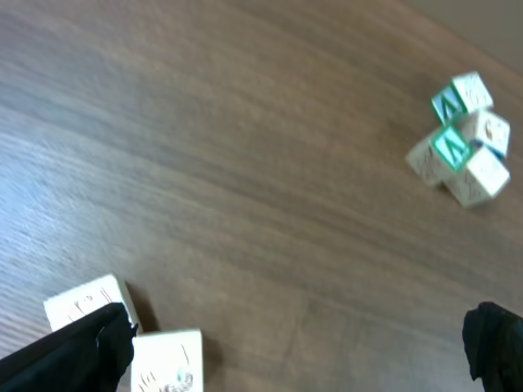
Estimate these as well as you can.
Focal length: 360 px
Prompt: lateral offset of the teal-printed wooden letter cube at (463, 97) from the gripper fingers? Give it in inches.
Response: right: 4.8

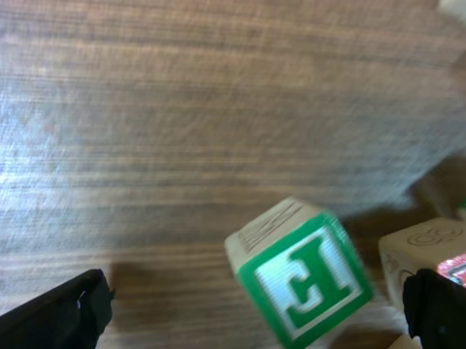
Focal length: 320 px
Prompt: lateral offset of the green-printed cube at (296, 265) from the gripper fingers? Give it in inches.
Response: right: 0.4

